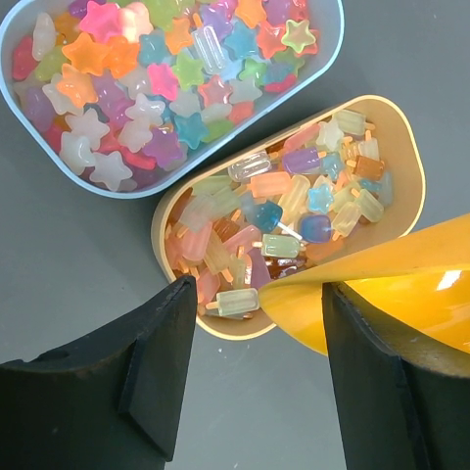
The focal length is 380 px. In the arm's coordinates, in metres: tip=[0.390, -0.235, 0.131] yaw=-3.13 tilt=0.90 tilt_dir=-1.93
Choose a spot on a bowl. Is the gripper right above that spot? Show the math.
Bowl: at (321, 17)
Where the gripper would land: (258, 284)
Error right in the picture ≈ 0.078 m
Error up in the picture ≈ 0.152 m
Picture right, in the arm's axes = (cos(yaw), sin(yaw)) = (cos(-3.13), sin(-3.13)) = (-1.000, -0.012)
Picture up, in the arm's axes = (-sin(yaw), cos(yaw)) = (0.012, -1.000)
Move = error right × picture right + error up × picture up = 0.078 × (-1.000, -0.012) + 0.152 × (0.012, -1.000) = (-0.076, -0.153) m
New position = tip + move = (0.390, -0.235) + (-0.076, -0.153) = (0.314, -0.388) m
Length of the move = √((-0.076)² + (-0.153)²) = 0.171 m
Lined up (within 0.02 m)? 0.171 ≥ 0.02, so no
